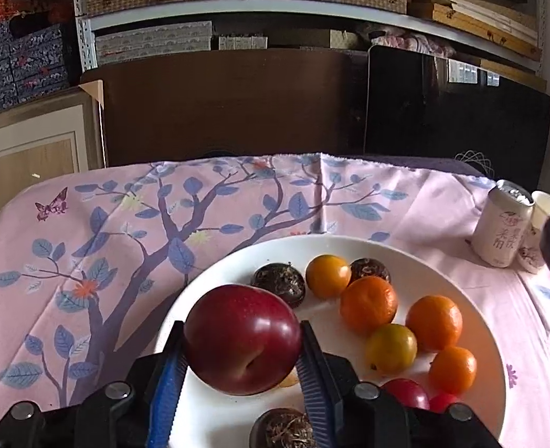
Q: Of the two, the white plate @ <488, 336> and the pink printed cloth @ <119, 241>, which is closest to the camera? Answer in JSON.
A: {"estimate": "white plate"}
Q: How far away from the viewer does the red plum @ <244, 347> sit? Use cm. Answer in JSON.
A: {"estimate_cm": 9}
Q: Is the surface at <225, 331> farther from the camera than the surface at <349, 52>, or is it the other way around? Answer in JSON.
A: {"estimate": "surface at <349, 52>"}
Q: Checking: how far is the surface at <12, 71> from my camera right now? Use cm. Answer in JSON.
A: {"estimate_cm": 82}
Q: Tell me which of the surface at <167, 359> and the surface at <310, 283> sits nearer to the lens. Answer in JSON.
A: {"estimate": "surface at <167, 359>"}
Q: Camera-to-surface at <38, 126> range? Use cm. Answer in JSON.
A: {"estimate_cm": 84}
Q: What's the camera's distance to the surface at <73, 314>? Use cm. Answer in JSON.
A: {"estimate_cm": 24}
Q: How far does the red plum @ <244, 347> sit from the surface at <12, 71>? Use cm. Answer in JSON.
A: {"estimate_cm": 137}
